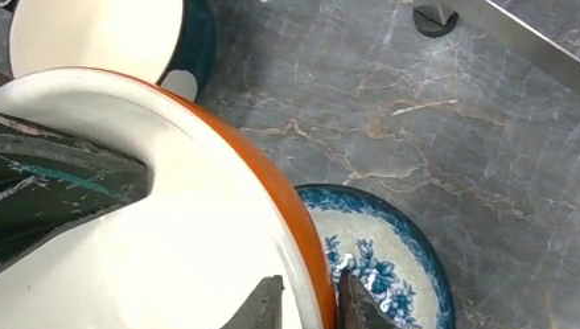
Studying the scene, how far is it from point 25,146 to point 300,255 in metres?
0.073

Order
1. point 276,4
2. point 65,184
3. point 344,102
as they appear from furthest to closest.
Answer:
1. point 276,4
2. point 344,102
3. point 65,184

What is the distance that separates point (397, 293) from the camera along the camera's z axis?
10.48 inches

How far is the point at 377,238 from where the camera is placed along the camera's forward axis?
0.266 m

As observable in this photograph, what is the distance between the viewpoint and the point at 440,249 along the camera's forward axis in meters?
0.279

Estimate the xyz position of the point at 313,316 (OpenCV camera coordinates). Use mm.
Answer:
(5, 29, 105)

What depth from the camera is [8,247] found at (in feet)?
0.503

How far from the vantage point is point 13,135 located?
13.2 cm

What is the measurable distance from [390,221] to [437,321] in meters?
0.046

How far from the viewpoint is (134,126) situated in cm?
14.7

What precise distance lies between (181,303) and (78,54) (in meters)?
0.235

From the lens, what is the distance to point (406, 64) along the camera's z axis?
0.308 metres

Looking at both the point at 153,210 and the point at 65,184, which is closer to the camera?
the point at 65,184

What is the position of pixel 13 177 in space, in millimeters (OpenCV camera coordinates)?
(-66, 4, 141)

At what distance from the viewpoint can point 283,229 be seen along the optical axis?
0.107 m

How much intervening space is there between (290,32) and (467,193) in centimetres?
13.9

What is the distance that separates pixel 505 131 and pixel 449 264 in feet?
0.235

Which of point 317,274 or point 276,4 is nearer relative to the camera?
point 317,274

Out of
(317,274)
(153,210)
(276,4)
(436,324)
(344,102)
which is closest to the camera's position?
(317,274)

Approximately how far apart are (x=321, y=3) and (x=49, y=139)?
0.742ft

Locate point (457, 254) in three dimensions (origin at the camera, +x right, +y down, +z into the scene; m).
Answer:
(0.083, 0.044, 0.275)

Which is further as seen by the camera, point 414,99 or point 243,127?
point 243,127

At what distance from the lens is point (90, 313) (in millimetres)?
174
